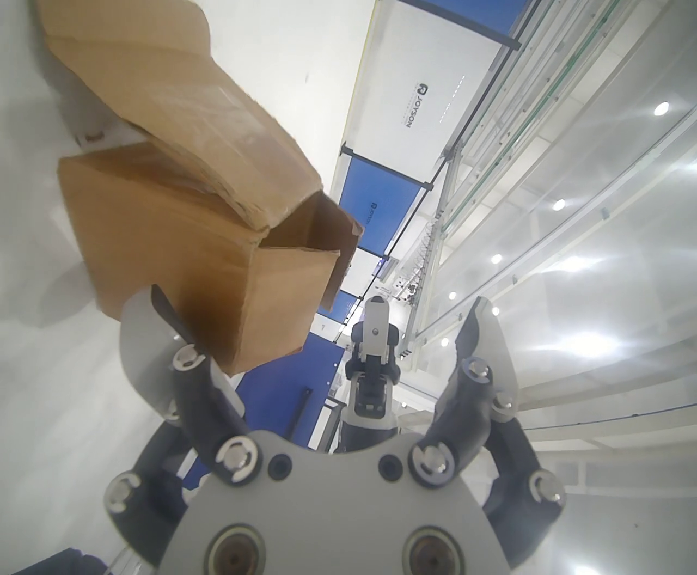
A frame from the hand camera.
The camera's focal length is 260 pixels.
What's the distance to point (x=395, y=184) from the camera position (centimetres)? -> 331.7 cm
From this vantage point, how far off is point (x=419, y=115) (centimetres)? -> 263.5 cm
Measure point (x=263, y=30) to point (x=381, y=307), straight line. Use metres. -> 0.209 m
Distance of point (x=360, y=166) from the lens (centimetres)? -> 335.4 cm
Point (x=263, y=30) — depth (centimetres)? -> 15.5 cm
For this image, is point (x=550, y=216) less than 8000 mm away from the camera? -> yes
